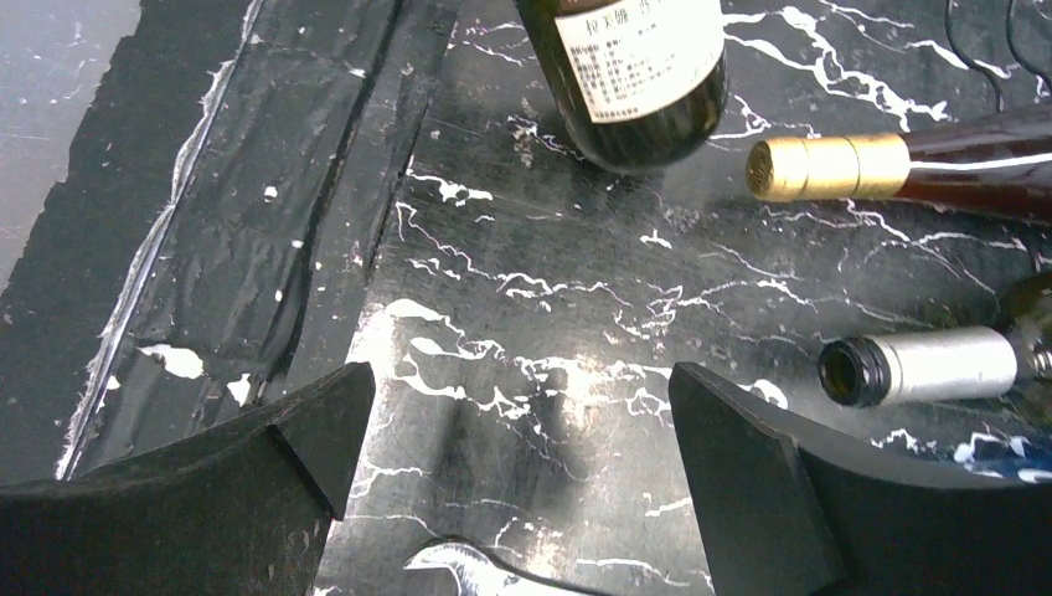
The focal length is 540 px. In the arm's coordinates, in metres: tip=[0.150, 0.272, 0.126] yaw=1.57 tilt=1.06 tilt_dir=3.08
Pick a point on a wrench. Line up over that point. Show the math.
Wrench: pixel (491, 571)
Going straight down, the gripper lands at: (494, 385)
Offset right in the image: about -0.002 m
Offset up in the image: about -0.083 m
Image right, in the arm's axes = (cos(yaw), sin(yaw)) = (cos(1.57), sin(1.57)) = (0.001, 1.000)
Image up, in the arm's axes = (-sin(yaw), cos(yaw)) = (-1.000, 0.001)
Move = offset right * image right + offset up * image up = -0.002 * (0.001, 1.000) + (-0.083) * (-1.000, 0.001) = (0.083, -0.002) m
New position = tip + move = (0.150, 0.272) + (0.083, -0.002) = (0.233, 0.270) m
Length of the move = sqrt(0.083^2 + (-0.002)^2) = 0.083 m
Lined up before the move (within 0.02 m)? 0.083 >= 0.02, so no
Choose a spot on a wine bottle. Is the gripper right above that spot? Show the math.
Wine bottle: pixel (969, 363)
Going straight down, the gripper lands at: (494, 385)
Offset right in the image: about 0.184 m
Offset up in the image: about 0.005 m
Image right, in the arm's axes = (cos(yaw), sin(yaw)) = (cos(1.57), sin(1.57)) = (0.001, 1.000)
Image up, in the arm's axes = (-sin(yaw), cos(yaw)) = (-1.000, 0.001)
Move = offset right * image right + offset up * image up = 0.184 * (0.001, 1.000) + 0.005 * (-1.000, 0.001) = (-0.005, 0.184) m
New position = tip + move = (0.150, 0.272) + (-0.005, 0.184) = (0.145, 0.456) m
Length of the move = sqrt((-0.005)^2 + 0.184^2) = 0.184 m
Lined up (within 0.02 m)? 0.184 >= 0.02, so no
